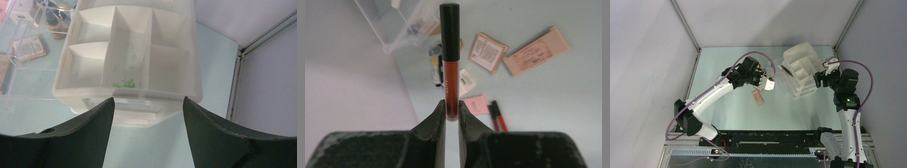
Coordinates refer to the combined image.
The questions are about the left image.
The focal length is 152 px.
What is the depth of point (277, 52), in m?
0.473
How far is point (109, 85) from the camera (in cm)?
18.7
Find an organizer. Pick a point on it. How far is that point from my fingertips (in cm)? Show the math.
Where the fingertips would meet: at (148, 101), depth ≈ 14.9 cm
Organizer: at (87, 90), depth ≈ 15.8 cm
Forward = object depth - fingertip depth = 15.8 - 14.9 = 0.9 cm
Right of the fingertips ≈ -6.4 cm
Down from the fingertips ≈ -1.0 cm
Total distance = sqrt(forward^2 + right^2 + down^2) = sqrt(0.9^2 + (-6.4)^2 + (-1.0)^2) = 6.5 cm
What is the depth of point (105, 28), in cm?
23.5
